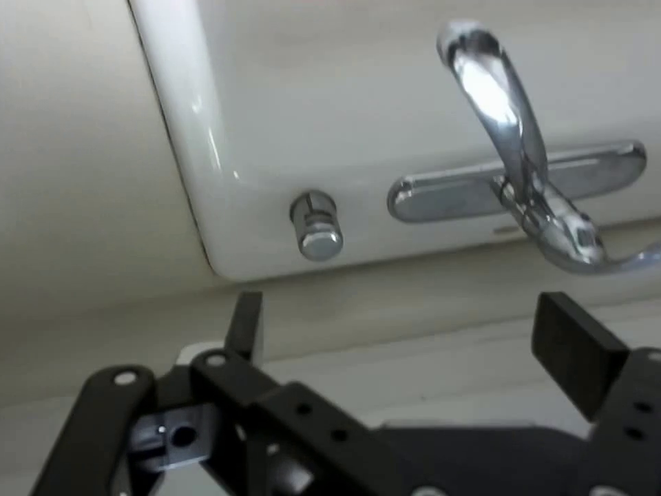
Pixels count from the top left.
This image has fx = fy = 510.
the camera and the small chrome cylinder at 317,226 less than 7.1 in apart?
no
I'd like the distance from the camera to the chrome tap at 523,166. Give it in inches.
14.1 in
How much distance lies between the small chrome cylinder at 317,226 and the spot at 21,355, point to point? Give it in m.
0.323 m
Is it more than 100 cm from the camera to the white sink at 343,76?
no
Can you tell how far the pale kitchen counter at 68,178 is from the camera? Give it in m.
0.425 m
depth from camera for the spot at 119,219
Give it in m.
0.459 m
